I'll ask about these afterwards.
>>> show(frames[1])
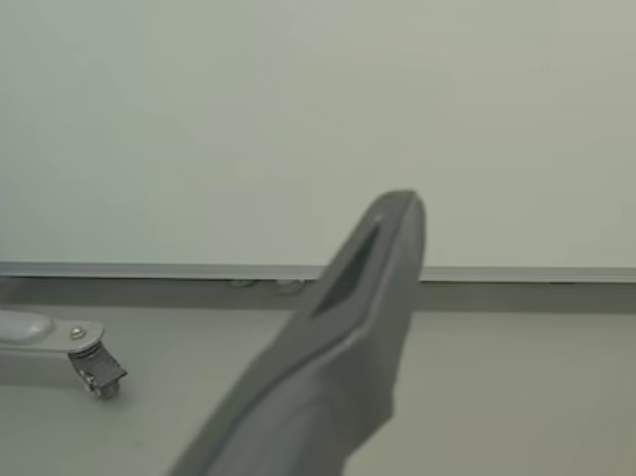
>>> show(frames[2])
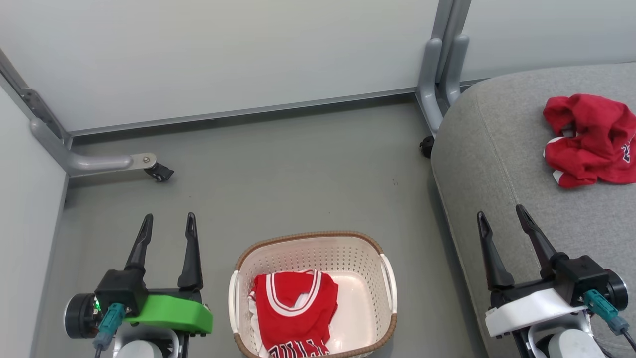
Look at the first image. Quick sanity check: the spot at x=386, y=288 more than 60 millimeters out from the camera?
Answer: yes
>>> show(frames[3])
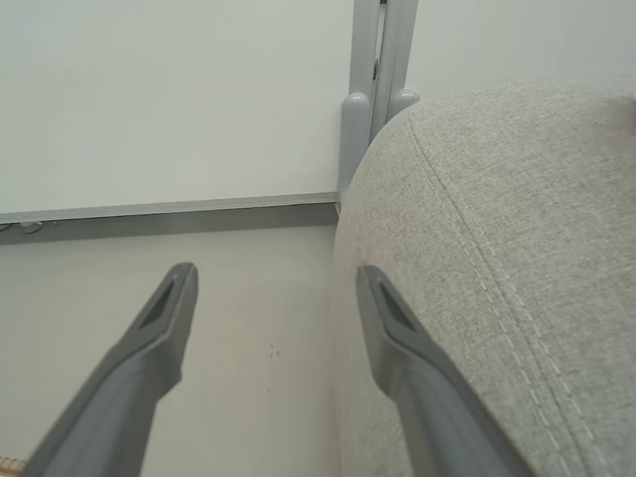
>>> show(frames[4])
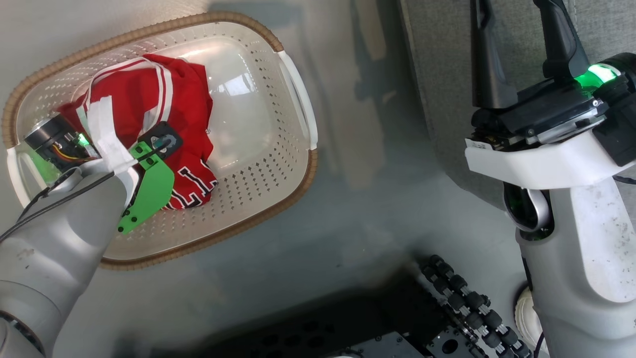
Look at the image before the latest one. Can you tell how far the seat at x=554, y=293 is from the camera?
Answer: approximately 145 millimeters
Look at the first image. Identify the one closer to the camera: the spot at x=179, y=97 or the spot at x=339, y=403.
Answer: the spot at x=339, y=403
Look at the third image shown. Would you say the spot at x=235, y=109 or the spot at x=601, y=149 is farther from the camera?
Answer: the spot at x=235, y=109
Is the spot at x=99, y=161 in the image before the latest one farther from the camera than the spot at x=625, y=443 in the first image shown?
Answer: no
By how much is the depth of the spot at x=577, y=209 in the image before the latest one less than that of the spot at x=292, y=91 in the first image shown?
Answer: 665 millimeters
